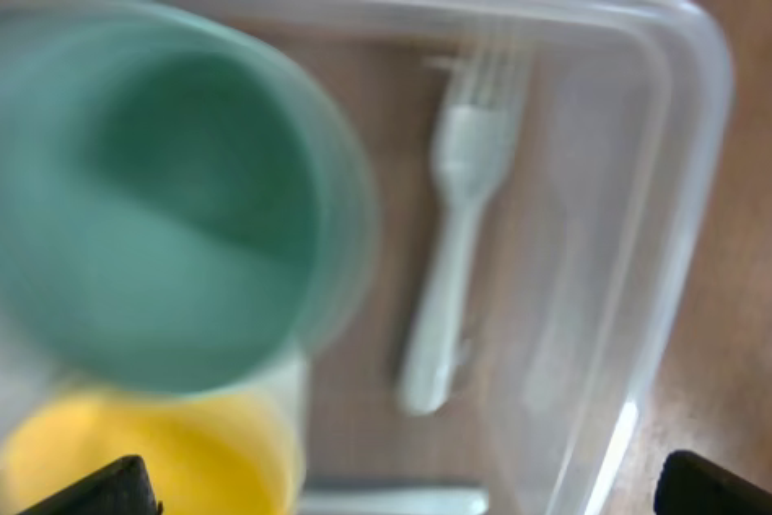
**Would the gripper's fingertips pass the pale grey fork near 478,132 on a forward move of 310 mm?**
yes

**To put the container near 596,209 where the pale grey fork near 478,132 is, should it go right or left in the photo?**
left

